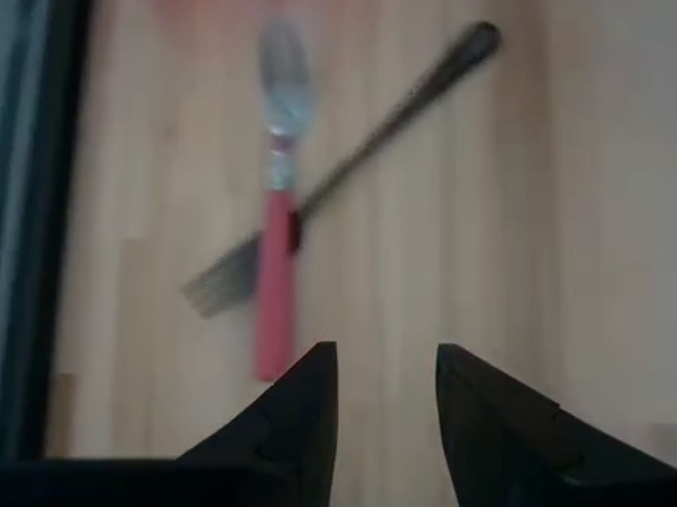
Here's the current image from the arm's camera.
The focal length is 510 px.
[request] Splitting the picture with one vertical line so the dark fork at pixel (x=437, y=81) and the red-handled fork at pixel (x=274, y=248) land on different sides, which side gets the dark fork at pixel (x=437, y=81): right or left?
a) right
b) left
[reply] a)
[request] If the red-handled fork at pixel (x=274, y=248) tows the dark fork at pixel (x=437, y=81) behind it, which way is the pair heading in the image, left or right?
a) left
b) right
[reply] a)
[request] If the photo were flipped upside down, which of the red-handled fork at pixel (x=274, y=248) or the dark fork at pixel (x=437, y=81) would end up nearer the top edge?
a) the dark fork
b) the red-handled fork
[reply] b)
